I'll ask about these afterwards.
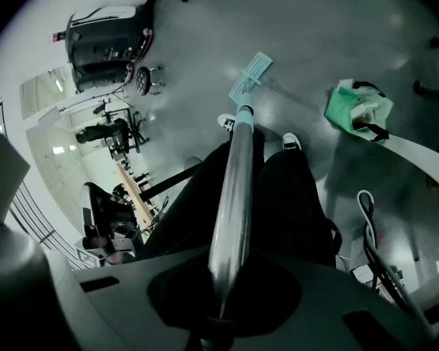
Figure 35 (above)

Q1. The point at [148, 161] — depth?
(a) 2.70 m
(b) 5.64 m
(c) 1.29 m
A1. (a) 2.70 m

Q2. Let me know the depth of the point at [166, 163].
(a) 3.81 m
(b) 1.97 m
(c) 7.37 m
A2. (b) 1.97 m

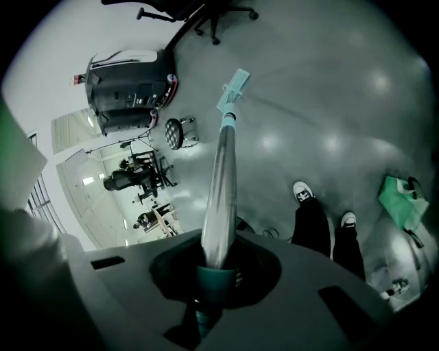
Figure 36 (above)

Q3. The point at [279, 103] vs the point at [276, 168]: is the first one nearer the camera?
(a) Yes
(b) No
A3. (a) Yes

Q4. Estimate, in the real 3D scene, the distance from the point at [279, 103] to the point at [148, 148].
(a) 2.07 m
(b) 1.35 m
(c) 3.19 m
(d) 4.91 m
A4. (c) 3.19 m

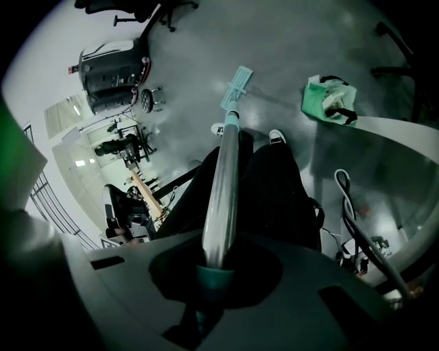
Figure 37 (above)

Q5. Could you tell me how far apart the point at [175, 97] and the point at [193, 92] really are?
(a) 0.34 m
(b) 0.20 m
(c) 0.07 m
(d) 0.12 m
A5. (a) 0.34 m

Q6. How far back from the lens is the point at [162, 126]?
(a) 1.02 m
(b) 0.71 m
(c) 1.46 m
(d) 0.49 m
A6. (c) 1.46 m

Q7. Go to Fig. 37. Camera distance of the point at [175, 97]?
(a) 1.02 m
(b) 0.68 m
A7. (a) 1.02 m

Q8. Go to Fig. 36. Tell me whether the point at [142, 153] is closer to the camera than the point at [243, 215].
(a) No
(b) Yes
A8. (a) No

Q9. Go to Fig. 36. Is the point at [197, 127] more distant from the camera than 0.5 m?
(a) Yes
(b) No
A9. (a) Yes

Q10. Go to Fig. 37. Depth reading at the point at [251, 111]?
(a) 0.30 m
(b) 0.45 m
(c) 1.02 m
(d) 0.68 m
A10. (d) 0.68 m

